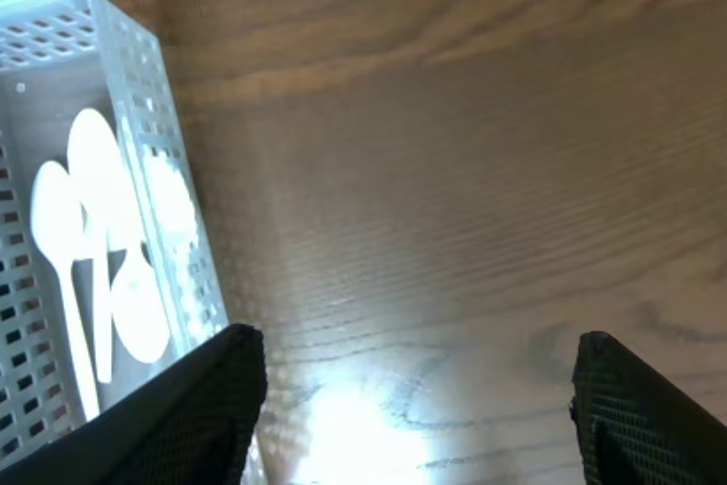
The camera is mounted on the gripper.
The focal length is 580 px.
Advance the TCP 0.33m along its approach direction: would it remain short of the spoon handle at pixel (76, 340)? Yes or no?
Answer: no
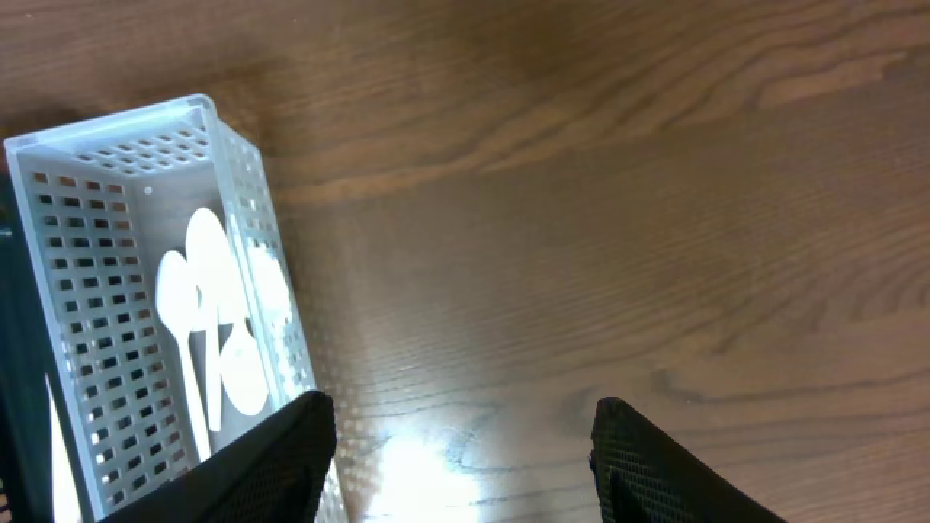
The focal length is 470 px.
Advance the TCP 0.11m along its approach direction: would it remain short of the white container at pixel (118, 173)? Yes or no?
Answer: yes
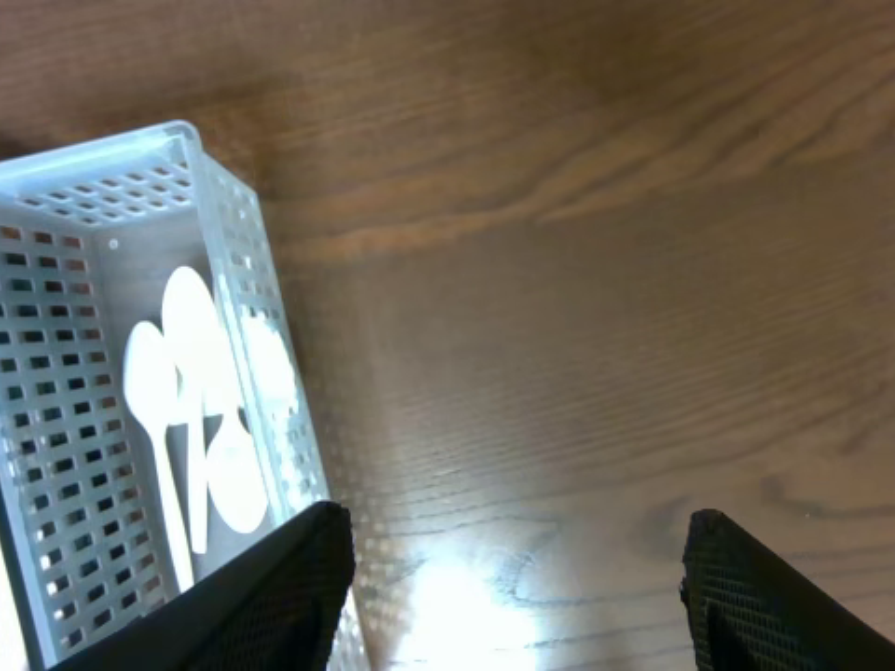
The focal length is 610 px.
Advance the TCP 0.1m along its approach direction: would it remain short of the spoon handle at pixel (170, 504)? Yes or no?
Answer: yes
